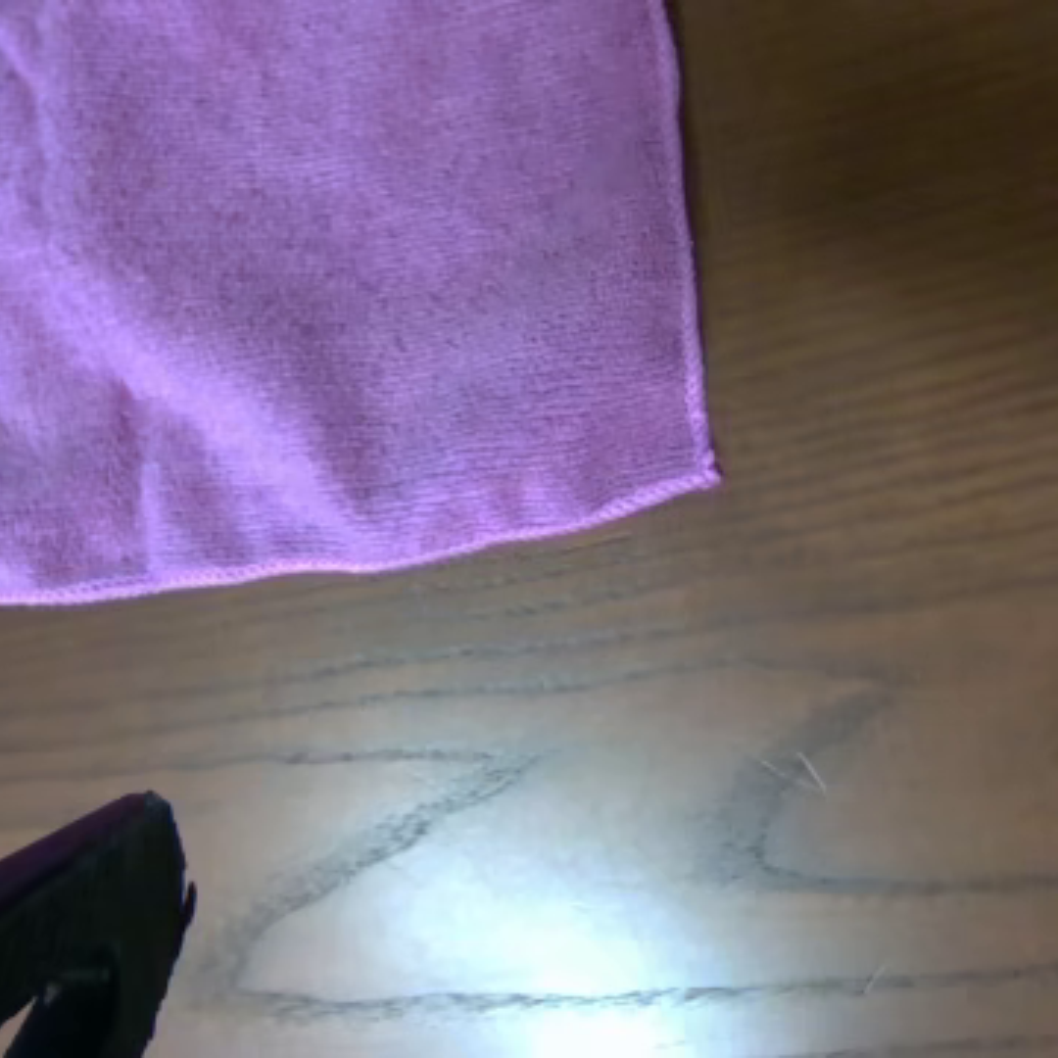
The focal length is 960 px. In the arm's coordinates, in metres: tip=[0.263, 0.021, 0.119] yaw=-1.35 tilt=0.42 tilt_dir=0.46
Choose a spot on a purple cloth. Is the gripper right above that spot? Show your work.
Purple cloth: at (198, 295)
Spot straight below the gripper: (688, 661)
Error right in the image ~ -0.118 m
Error up in the image ~ 0.086 m
Image right, in the arm's axes = (cos(yaw), sin(yaw)) = (cos(-1.35), sin(-1.35)) = (0.219, -0.976)
Image up, in the arm's axes = (-sin(yaw), cos(yaw)) = (0.976, 0.219)
Move = error right * image right + error up * image up = -0.118 * (0.219, -0.976) + 0.086 * (0.976, 0.219) = (0.058, 0.134) m
Goal = tip + move = (0.263, 0.021) + (0.058, 0.134) = (0.321, 0.155) m
Length of the move = sqrt(0.058**2 + 0.134**2) = 0.146 m
Lined up (within 0.02 m)? 0.146 >= 0.02, so no
